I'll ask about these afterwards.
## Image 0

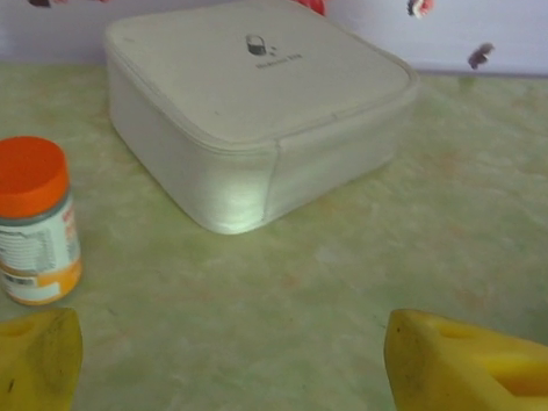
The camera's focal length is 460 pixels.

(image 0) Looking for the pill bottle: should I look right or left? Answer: left
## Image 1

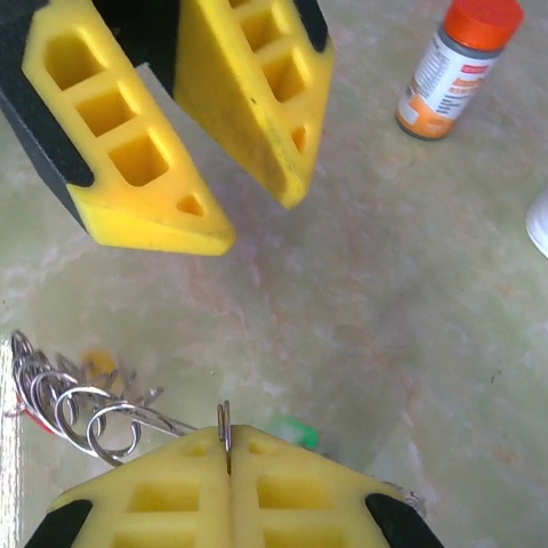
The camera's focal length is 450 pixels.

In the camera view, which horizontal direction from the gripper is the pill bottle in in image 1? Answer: right
